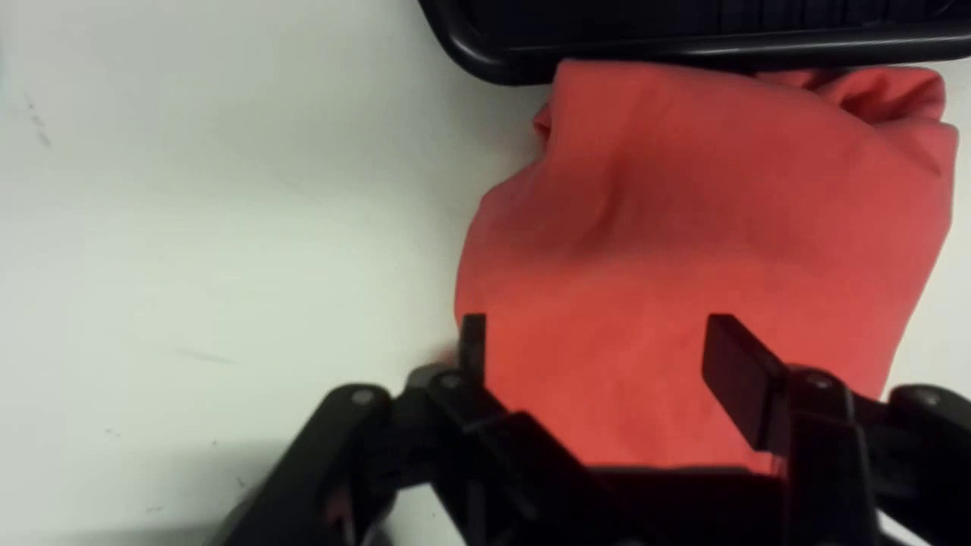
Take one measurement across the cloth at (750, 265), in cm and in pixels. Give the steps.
Actual size: about 17.6 cm
Edges: (462, 254), (928, 273)
Size in the image = sqrt((928 - 462)^2 + (273 - 254)^2) = 466 px
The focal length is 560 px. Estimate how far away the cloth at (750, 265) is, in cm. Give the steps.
Depth = focal length * actual size / size in the image = 560 * 17.6 / 466 = 21.2 cm
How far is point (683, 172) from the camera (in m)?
0.191
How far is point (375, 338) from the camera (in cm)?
29.8
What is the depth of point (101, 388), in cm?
31.2
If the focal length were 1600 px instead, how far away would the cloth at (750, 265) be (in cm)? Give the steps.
Depth = focal length * actual size / size in the image = 1600 * 17.6 / 466 = 60.4 cm
